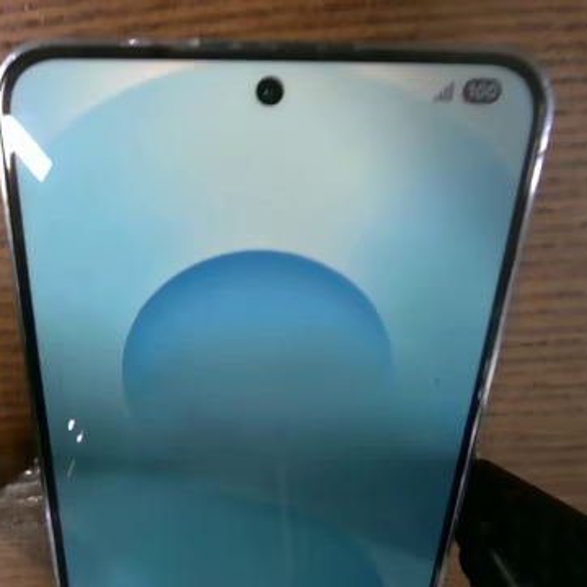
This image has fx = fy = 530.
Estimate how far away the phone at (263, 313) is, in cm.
7.8
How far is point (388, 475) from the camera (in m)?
0.086
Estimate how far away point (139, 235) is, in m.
0.073
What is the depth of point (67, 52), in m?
0.066
